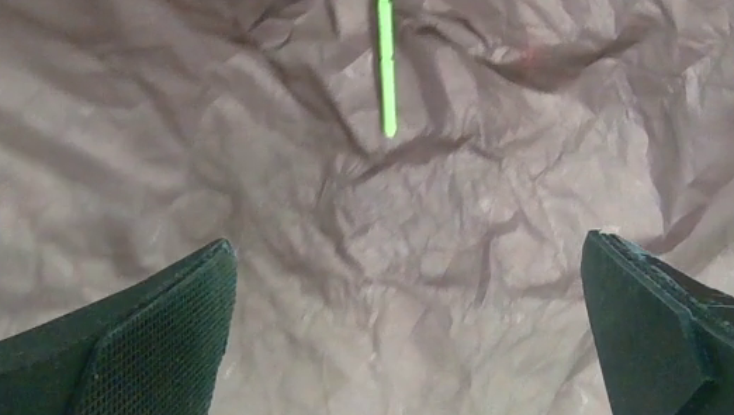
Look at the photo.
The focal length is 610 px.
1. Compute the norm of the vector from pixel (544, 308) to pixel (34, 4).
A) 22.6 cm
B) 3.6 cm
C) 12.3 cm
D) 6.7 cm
A
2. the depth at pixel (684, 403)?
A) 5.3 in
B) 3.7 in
B
